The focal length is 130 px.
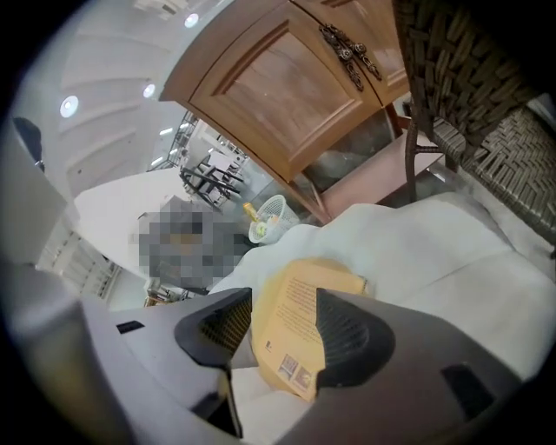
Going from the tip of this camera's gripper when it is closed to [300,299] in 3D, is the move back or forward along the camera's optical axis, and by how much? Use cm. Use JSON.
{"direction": "forward", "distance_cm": 14.2}

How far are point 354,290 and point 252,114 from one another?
378 mm

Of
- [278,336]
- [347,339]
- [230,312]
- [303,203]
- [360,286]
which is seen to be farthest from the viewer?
[303,203]

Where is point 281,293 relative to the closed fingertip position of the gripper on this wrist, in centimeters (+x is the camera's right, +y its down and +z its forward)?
(0.8, 10.7, 17.9)

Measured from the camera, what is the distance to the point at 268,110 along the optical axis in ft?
0.688

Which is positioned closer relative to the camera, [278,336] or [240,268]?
[278,336]

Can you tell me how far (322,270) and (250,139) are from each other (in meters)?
0.312

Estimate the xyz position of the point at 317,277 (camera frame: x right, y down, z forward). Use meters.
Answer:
(0.072, 0.107, 0.249)

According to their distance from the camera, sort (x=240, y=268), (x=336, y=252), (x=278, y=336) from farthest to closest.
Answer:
1. (x=240, y=268)
2. (x=336, y=252)
3. (x=278, y=336)

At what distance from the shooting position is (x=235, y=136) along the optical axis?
0.791ft

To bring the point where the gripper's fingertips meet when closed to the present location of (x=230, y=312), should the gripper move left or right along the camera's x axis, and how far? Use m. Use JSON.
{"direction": "left", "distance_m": 0.029}

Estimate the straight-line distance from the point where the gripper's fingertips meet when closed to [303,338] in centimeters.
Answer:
19.2

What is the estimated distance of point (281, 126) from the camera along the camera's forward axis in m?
0.232

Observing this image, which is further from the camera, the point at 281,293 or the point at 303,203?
the point at 303,203

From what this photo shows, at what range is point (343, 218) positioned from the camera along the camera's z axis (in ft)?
1.136

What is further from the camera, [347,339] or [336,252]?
[336,252]

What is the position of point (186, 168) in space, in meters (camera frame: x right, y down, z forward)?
(-0.975, -0.578, 1.117)

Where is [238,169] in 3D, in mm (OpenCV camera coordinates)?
(-848, -1078, 2418)

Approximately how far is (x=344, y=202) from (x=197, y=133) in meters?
7.133

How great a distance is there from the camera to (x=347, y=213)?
34.6 centimetres

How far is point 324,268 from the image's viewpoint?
0.821ft

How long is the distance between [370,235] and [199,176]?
150.2 cm

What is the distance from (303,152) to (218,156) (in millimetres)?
2302

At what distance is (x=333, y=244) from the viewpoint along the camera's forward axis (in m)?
0.329

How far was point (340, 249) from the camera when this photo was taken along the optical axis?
301 mm

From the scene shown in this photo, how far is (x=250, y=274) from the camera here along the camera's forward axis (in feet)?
1.593

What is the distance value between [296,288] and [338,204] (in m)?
0.396
